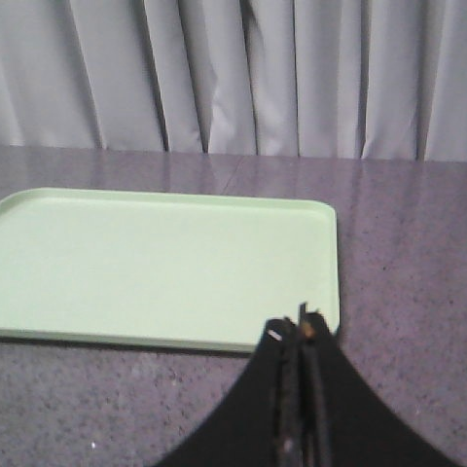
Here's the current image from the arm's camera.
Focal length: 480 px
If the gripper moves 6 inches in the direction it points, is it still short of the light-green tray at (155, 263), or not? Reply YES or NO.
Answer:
YES
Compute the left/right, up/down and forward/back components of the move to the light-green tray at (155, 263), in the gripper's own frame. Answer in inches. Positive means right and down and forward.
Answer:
(-5.0, 4.7, 11.8)
